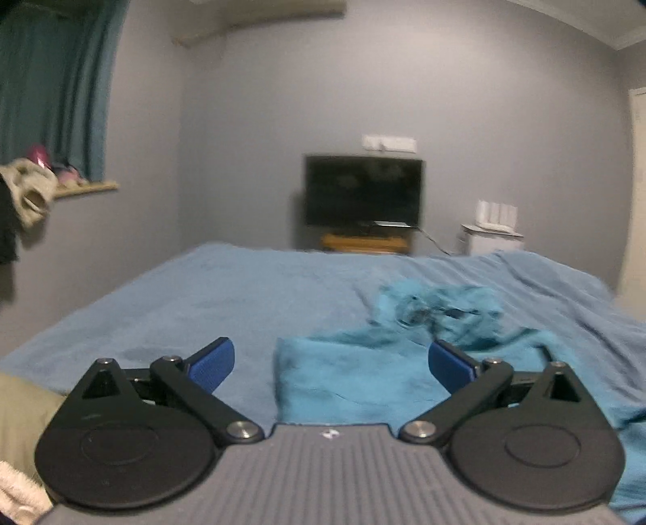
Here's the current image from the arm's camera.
The width of the dark TV is 0.44 metres.
The camera sees the dark TV at a depth of 1.85 metres.
The longest visible dimension of the dark TV is 0.73 metres.
In this image, the depth of the cluttered sill is roughly 1.28 metres.
